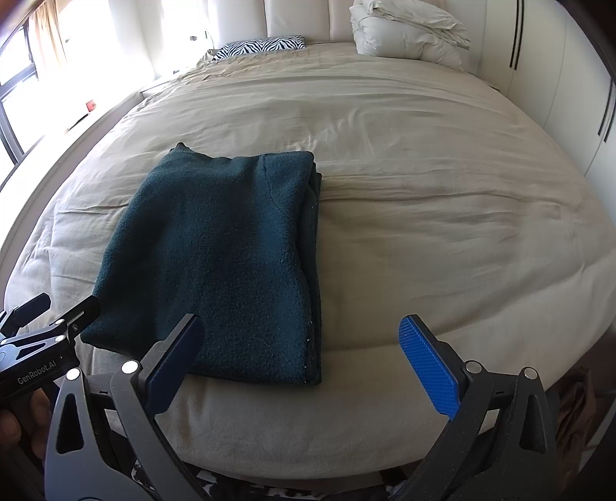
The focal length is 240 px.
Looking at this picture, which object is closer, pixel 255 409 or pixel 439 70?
pixel 255 409

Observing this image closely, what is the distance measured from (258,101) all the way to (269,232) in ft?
1.483

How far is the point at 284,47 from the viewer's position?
3.646ft

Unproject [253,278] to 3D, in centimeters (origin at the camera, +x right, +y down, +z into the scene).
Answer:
(-3.9, 2.5, 18.5)

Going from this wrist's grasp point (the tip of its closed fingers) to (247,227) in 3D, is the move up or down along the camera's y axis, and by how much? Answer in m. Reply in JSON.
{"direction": "up", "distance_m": 0.055}

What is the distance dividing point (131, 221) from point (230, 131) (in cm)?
28.4

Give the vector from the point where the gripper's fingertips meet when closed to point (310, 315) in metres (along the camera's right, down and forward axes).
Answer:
(0.004, 0.011, 0.032)

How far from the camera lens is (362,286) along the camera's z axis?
0.702ft

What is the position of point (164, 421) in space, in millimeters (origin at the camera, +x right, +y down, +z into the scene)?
(-123, 155, 142)

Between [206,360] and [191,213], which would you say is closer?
[206,360]

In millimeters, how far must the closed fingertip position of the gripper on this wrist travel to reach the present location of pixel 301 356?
37

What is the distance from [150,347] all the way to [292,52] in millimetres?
1481

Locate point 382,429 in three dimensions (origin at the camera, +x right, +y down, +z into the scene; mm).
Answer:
(61, 142, 137)

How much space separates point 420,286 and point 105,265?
0.316 metres

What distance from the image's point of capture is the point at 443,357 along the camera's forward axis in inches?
2.78

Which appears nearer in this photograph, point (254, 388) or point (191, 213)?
point (254, 388)

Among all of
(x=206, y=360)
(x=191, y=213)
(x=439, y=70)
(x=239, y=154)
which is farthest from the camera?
(x=439, y=70)

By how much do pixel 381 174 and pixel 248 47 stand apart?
153.0 cm

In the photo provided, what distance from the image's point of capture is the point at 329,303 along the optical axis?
206 mm

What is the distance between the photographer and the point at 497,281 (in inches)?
7.88

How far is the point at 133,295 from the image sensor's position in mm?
175

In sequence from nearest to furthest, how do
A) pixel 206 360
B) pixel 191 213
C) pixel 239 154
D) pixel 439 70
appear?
1. pixel 206 360
2. pixel 191 213
3. pixel 239 154
4. pixel 439 70

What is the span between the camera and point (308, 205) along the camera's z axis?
0.225 meters

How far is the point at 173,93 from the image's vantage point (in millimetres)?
692

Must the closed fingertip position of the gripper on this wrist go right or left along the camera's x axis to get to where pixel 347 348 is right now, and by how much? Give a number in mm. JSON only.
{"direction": "right", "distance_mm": 35}

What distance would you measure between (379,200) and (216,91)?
2.169 ft

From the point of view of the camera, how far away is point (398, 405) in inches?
5.82
